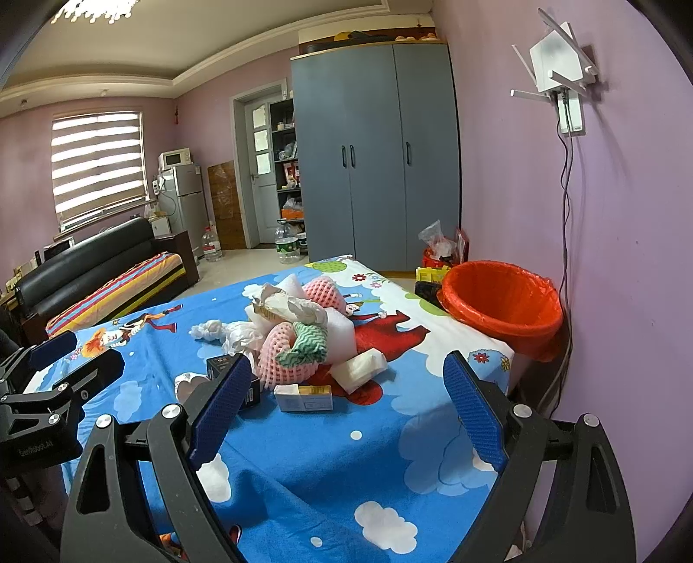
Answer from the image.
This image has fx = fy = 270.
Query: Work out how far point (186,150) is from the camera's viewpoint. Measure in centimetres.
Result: 283.0 centimetres
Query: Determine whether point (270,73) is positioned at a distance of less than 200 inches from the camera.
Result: yes
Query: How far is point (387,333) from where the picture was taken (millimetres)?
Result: 439 millimetres
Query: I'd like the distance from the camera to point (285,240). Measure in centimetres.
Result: 265.1 centimetres
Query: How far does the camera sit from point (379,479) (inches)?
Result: 9.6 inches
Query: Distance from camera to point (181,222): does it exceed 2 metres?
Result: yes
